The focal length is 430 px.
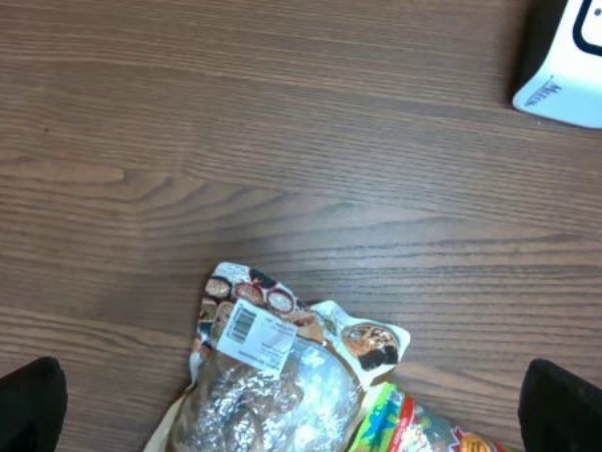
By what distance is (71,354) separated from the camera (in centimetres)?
33.1

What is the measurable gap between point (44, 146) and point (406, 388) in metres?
0.352

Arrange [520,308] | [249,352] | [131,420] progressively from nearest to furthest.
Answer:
[249,352]
[131,420]
[520,308]

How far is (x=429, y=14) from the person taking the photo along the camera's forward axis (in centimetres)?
37.3

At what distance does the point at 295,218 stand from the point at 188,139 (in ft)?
0.357

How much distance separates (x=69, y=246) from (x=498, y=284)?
0.347 meters

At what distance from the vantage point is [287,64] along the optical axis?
363 millimetres

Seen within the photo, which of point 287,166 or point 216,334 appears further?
point 287,166

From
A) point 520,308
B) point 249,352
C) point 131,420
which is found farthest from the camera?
point 520,308

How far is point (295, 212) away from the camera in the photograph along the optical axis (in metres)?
0.351

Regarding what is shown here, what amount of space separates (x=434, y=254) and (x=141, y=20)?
0.312m

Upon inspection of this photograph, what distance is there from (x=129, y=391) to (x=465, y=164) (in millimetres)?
325

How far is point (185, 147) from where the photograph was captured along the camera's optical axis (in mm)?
352

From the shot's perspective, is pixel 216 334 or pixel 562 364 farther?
pixel 562 364

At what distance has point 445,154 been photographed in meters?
0.362

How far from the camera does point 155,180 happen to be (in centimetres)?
34.8

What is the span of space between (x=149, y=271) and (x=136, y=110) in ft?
0.437

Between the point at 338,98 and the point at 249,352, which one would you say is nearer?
the point at 249,352

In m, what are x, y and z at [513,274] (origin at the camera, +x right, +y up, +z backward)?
(0.172, -0.039, -0.354)

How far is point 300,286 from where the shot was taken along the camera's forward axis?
0.345 meters

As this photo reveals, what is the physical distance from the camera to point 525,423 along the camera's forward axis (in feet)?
0.284

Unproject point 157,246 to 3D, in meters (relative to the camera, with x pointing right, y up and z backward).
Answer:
(-0.115, -0.016, -0.343)

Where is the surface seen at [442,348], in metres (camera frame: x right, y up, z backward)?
(0.112, -0.098, -0.346)
